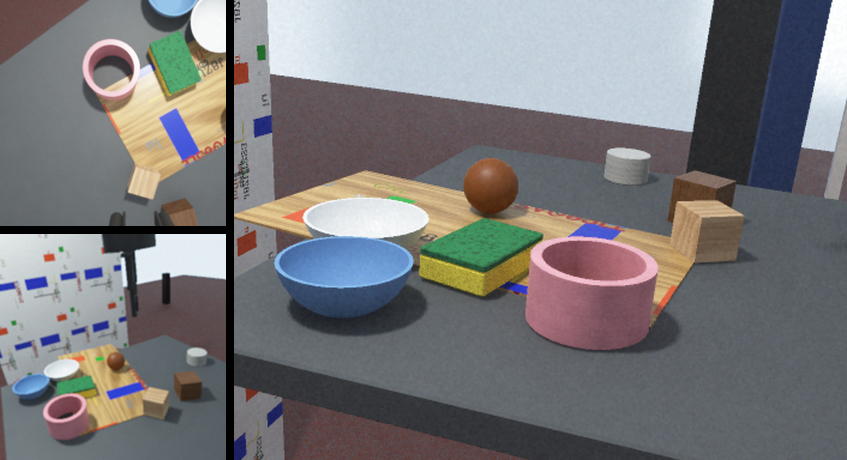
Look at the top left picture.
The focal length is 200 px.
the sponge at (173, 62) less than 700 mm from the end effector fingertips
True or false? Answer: true
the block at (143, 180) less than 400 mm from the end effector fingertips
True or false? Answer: true
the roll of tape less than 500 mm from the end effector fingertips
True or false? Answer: true
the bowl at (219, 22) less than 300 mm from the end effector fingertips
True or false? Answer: false
